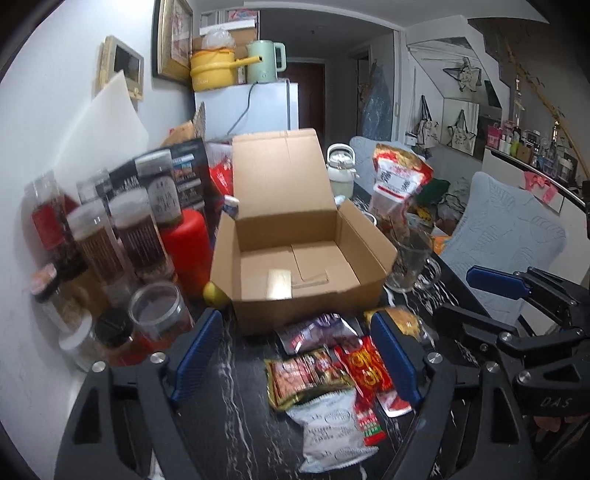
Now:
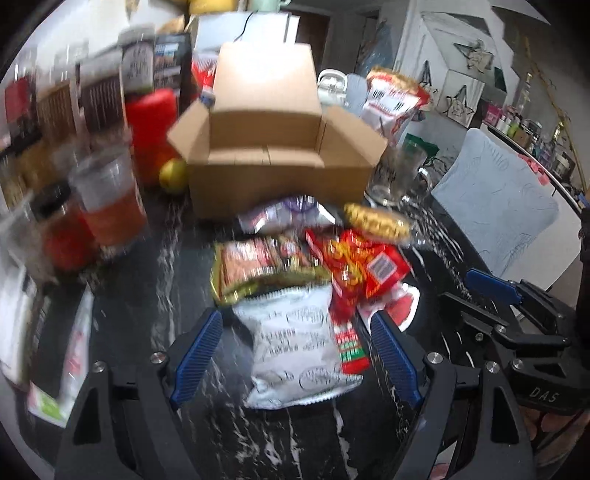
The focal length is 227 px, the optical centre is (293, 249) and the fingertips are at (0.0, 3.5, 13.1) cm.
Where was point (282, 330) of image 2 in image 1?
[322, 427]
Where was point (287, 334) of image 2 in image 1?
[325, 429]
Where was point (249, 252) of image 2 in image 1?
[294, 371]
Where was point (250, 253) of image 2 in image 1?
[295, 371]
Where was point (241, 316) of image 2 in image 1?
[293, 417]
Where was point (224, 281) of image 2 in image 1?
[278, 394]
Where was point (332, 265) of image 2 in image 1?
[356, 372]
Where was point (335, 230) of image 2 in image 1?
[357, 340]
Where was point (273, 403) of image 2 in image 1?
[318, 468]
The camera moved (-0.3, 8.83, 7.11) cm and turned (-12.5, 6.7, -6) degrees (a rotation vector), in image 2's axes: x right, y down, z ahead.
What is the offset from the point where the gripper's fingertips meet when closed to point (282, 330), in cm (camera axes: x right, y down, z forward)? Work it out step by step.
In image 1: (322, 427)
Lens distortion: too large to triangulate
Depth ≈ 15.3 cm
Right of the camera ≈ -0.8 cm
Down from the camera ≈ 5.7 cm
Offset = (right, down, depth) - fingertips = (-0.8, 5.7, 15.3) - (0.0, 3.5, 13.1) = (-0.8, 2.2, 2.2) cm
Would closing now pinch that exact spot? no
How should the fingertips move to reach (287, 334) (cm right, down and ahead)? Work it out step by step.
In image 1: (325, 429)
Lens distortion: too large to triangulate
Depth ≈ 15.1 cm
Right of the camera ≈ -0.5 cm
Down from the camera ≈ 5.9 cm
Offset = (right, down, depth) - fingertips = (-0.5, 5.9, 15.1) - (0.0, 3.5, 13.1) = (-0.5, 2.4, 2.0) cm
Would closing now pinch that exact spot? no
